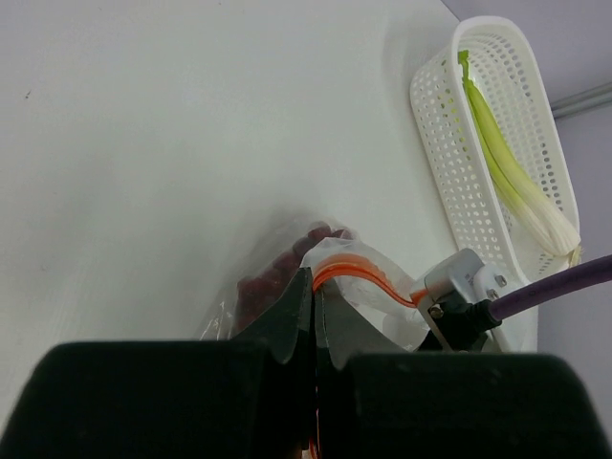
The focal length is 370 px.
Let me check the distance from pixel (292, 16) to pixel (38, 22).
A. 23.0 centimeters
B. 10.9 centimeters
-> A.
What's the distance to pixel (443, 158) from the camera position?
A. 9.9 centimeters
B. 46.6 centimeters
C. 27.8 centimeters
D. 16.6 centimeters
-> B.
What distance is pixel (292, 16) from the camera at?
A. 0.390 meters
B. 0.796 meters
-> A.
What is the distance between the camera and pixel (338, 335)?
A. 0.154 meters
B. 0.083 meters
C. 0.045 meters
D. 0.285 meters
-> B.
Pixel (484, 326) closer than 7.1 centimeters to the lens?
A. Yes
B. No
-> B.
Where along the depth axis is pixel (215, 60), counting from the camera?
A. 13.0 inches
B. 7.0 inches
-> A.
